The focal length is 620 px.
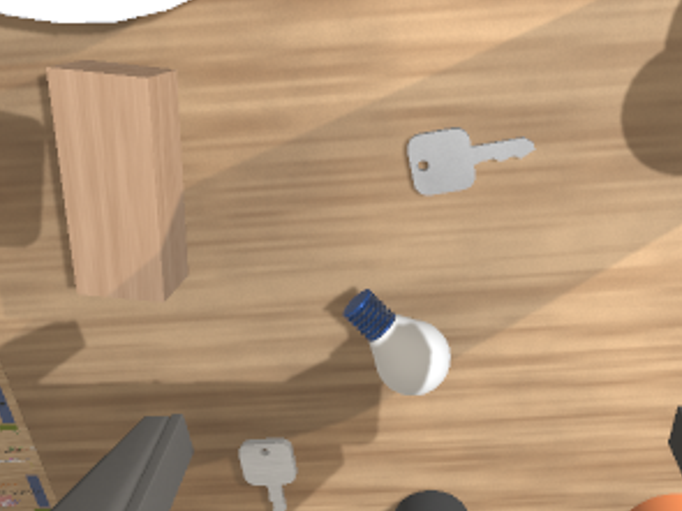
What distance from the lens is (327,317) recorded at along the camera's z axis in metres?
0.24

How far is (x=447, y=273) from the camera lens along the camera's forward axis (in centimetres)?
23.1

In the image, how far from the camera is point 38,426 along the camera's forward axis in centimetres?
28.6

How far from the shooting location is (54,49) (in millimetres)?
220

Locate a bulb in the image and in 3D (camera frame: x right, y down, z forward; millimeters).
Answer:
(401,345), at (22, 32, 219)

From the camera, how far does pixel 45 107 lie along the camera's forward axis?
8.99 inches

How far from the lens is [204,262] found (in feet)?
0.80

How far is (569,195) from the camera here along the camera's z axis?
0.21 meters

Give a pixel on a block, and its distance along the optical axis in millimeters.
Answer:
[121, 176], 210 millimeters

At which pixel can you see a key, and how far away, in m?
[456, 158], 0.210 m
